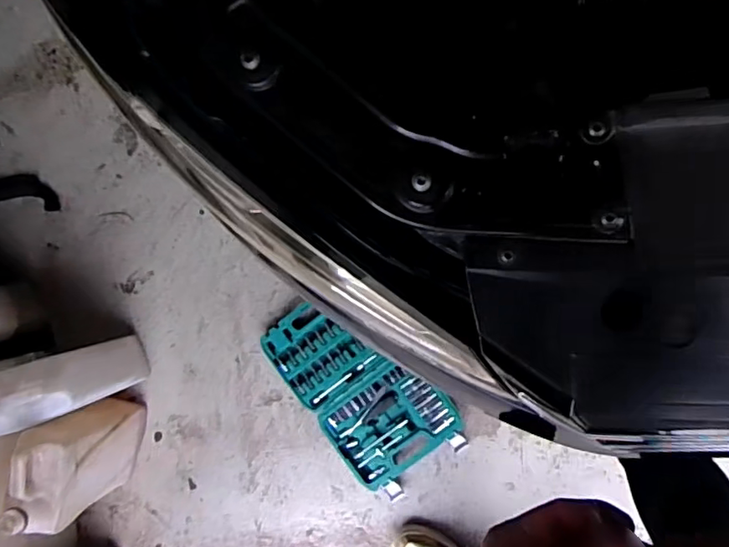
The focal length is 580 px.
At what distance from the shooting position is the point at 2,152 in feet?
4.343

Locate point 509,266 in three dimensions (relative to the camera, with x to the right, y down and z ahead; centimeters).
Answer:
(10.7, -0.5, 41.4)

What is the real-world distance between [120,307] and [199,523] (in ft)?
1.611

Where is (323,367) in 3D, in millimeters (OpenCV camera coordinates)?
(-80, 192, 1193)

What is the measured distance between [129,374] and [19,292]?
26.4 centimetres

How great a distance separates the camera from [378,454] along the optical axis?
118.0 centimetres

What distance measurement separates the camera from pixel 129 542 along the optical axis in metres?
1.298

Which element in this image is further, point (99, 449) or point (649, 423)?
point (99, 449)

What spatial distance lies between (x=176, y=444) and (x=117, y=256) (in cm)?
42.2

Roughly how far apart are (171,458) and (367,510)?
437mm

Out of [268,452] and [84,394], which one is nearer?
[84,394]

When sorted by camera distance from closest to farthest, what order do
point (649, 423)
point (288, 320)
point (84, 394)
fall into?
point (649, 423), point (84, 394), point (288, 320)

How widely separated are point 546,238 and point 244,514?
107.1 centimetres

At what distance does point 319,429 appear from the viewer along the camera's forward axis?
1217 mm

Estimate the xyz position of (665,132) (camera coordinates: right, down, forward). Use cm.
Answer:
(20.1, -9.3, 36.9)

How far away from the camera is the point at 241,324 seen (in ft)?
4.109

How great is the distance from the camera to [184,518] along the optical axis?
1.273m

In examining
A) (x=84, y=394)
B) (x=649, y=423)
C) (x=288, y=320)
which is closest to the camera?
(x=649, y=423)

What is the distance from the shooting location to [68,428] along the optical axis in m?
1.088

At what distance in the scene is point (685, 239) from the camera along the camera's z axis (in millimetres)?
382

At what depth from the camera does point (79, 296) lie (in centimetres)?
133.2

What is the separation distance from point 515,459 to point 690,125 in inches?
36.03
